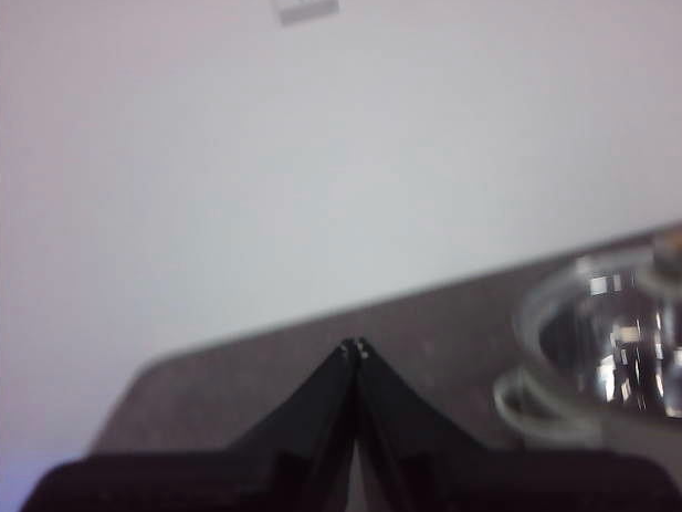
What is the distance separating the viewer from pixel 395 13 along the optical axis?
0.715 metres

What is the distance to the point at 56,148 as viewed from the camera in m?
0.746

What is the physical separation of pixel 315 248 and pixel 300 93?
0.791ft

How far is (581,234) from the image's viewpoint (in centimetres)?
84.8

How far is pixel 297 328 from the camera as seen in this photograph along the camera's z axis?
840 millimetres

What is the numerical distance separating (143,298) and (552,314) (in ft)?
2.100

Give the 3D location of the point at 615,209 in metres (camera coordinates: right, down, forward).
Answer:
(0.464, -0.079, 0.843)

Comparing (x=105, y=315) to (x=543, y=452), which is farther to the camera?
(x=105, y=315)

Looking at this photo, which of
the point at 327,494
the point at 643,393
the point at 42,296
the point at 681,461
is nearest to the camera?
the point at 327,494

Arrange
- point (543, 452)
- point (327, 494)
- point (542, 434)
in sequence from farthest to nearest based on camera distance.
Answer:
1. point (542, 434)
2. point (327, 494)
3. point (543, 452)

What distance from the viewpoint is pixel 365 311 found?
84.6 cm

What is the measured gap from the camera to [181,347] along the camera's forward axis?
2.780 feet

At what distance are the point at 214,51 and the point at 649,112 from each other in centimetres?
68.0

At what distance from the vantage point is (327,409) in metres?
0.093

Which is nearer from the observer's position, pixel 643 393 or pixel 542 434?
pixel 542 434

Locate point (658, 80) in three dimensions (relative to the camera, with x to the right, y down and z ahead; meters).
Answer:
(0.499, -0.277, 0.779)

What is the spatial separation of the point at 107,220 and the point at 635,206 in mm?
857

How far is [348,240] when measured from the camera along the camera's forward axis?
822 millimetres

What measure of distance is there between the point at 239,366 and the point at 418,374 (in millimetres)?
289

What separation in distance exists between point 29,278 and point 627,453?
82.0 centimetres

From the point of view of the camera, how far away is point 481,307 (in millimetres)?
742

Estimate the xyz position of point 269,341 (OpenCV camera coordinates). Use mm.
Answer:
(-117, 139, 824)

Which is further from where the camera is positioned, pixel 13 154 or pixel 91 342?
pixel 91 342
